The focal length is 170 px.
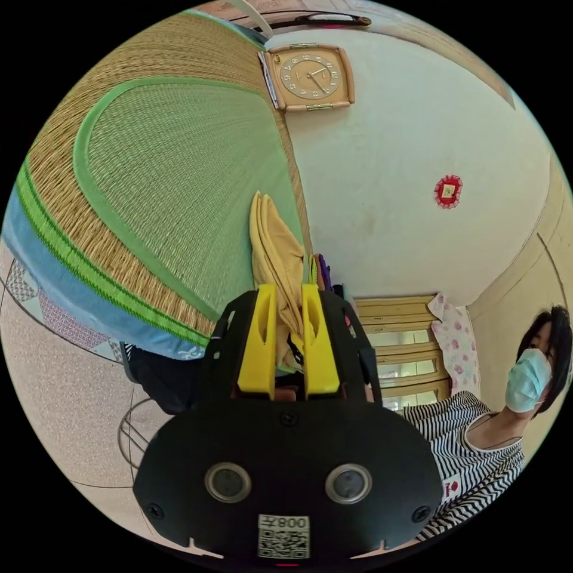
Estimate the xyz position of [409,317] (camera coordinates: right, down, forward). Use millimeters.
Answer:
(1660, 327, 1971)

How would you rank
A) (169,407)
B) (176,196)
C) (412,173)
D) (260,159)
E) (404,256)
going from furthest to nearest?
(404,256), (412,173), (260,159), (169,407), (176,196)

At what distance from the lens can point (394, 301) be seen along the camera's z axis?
7.008 feet

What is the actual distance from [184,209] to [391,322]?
7.966 ft

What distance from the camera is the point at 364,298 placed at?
2.31m

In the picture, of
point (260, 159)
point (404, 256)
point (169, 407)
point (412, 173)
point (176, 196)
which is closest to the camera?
point (176, 196)

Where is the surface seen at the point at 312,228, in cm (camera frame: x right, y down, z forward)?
(19.9, -55.9, 138.4)

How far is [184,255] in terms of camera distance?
18.5cm

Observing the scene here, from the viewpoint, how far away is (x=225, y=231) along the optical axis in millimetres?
277

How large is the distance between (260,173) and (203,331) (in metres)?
0.46

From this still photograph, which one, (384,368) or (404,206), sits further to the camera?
(384,368)

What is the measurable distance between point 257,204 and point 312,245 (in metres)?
1.25

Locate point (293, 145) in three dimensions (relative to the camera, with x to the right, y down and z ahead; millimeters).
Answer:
(28, -899, 793)

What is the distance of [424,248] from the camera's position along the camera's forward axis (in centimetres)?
134.7

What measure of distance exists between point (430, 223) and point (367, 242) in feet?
2.06

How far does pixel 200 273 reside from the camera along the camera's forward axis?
0.21m

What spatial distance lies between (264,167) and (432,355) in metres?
2.62

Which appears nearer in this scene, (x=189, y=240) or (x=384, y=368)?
(x=189, y=240)

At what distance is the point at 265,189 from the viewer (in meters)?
0.46

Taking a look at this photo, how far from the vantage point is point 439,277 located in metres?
1.70

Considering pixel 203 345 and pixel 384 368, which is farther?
pixel 384 368

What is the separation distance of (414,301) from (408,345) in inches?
26.29

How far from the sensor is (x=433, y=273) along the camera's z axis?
5.413 ft
